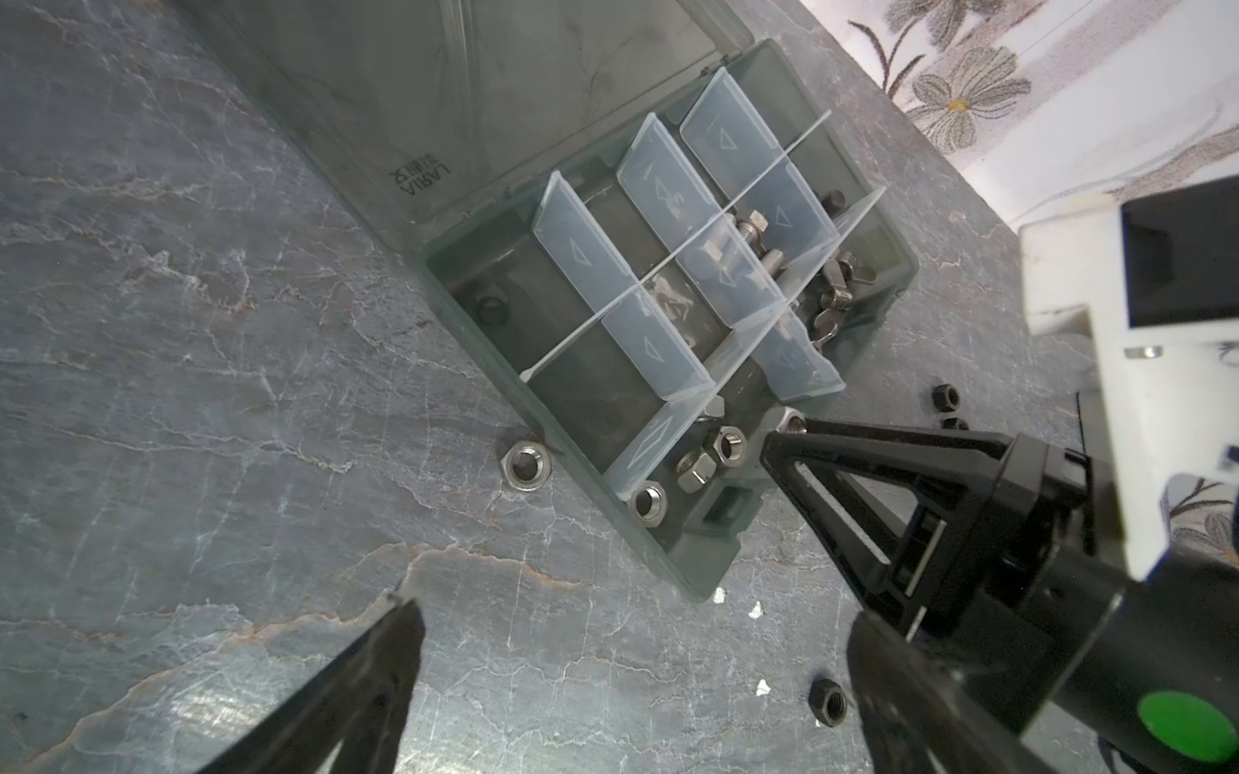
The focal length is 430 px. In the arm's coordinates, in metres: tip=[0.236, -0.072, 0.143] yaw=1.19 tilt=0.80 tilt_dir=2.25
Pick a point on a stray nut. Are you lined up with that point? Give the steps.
Stray nut: at (526, 463)
Where the gripper would land, going straight down: (503, 547)
Error right in the image ≈ 0.010 m
Error up in the image ≈ 0.040 m
Image right, in the arm's axes = (cos(yaw), sin(yaw)) = (cos(1.19), sin(1.19)) = (0.372, 0.928)
Image up, in the arm's axes = (-sin(yaw), cos(yaw)) = (-0.928, 0.372)
Move = error right · image right + error up · image up = 0.010 · (0.372, 0.928) + 0.040 · (-0.928, 0.372) = (-0.033, 0.024) m
Target = tip + move = (0.236, -0.072) + (-0.033, 0.024) = (0.203, -0.048) m
Distance to move = √((-0.033)² + 0.024²) = 0.041 m
Lined up (within 0.02 m)? 0.041 ≥ 0.02, so no
